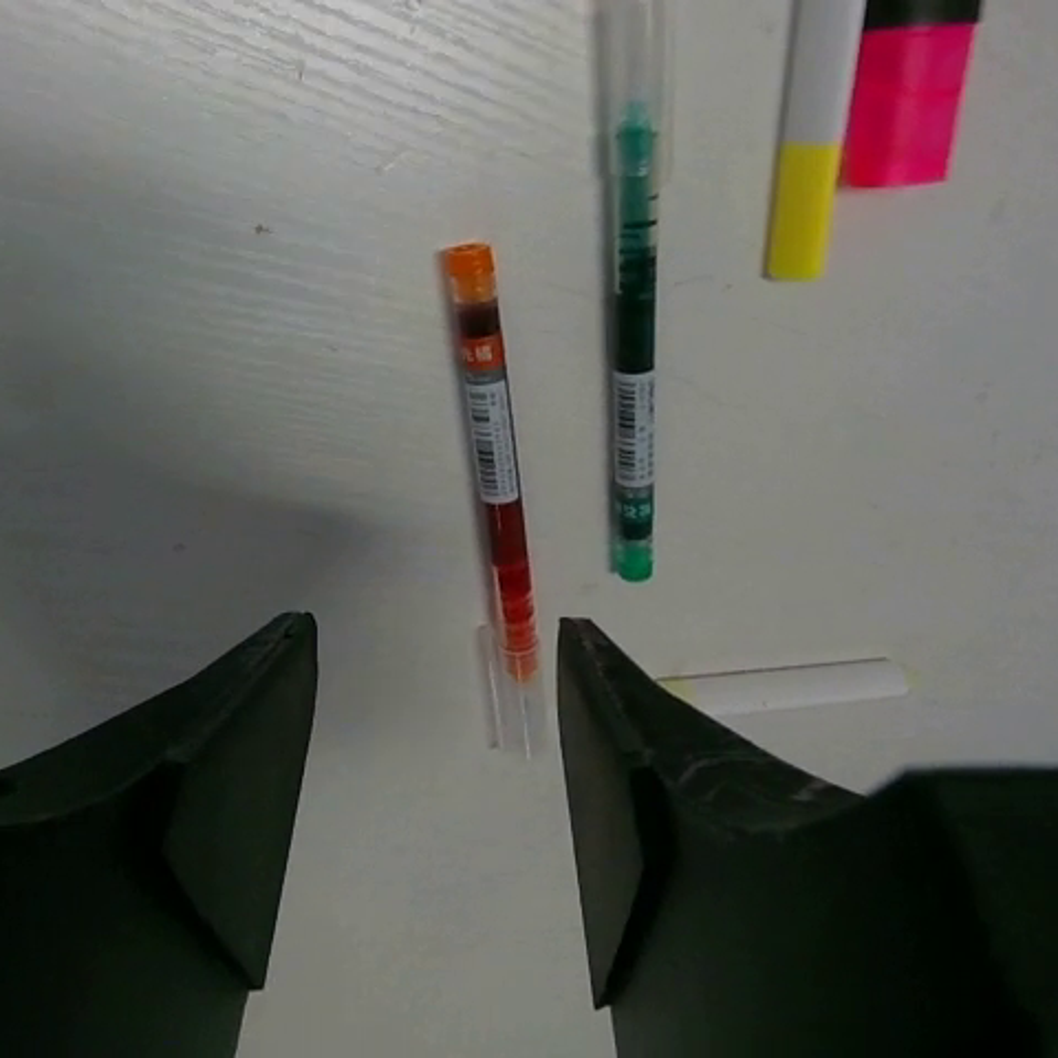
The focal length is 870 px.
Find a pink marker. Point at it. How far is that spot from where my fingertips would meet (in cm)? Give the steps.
Where the fingertips would meet: at (432, 634), depth ≈ 14.9 cm
Pink marker: at (913, 56), depth ≈ 18.3 cm
Forward = object depth - fingertip depth = 18.3 - 14.9 = 3.4 cm
Right of the fingertips ≈ 10.2 cm
Down from the fingertips ≈ -12.0 cm
Total distance = √(forward² + right² + down²) = √(3.4² + 10.2² + (-12.0)²) = 16.1 cm
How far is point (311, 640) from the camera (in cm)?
14.7
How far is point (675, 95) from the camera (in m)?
0.184
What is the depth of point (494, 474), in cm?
20.1
